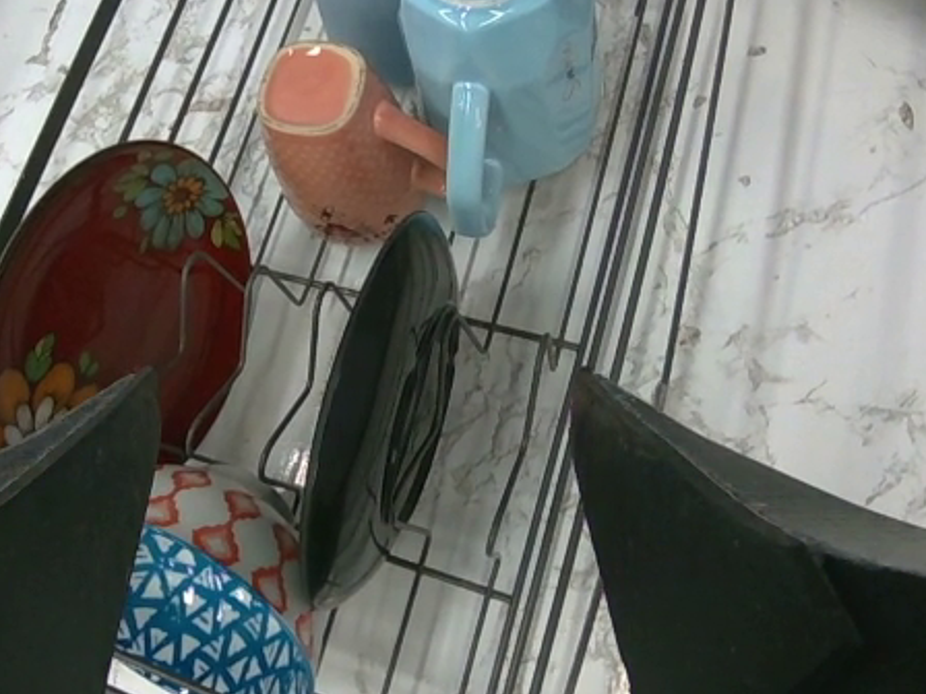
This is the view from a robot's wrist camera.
From the gripper, is the light-blue cup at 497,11 toward the right or left edge of the image?
[a] right
[b] left
Answer:
[a]
Is the straight-line separation between the black plate at 387,389 and the gripper's fingertips more than 90 millimeters?
[a] No
[b] Yes
Answer:
[b]
Is the gripper pointing at the salmon-pink mug with an error of at most 50 millimeters?
[a] No
[b] Yes
Answer:
[a]
Gripper to the right of the dish rack at 455,668?
[a] Yes
[b] No
Answer:
[b]
Image-space vertical direction needed to move the dish rack at 455,668 onto the black plate at 387,389: up or down?
[a] down
[b] up
Answer:
[b]
To get to the light-blue cup, what vertical direction in the photo does the black plate at 387,389 need to move in?
[a] up
[b] down
Answer:
[a]
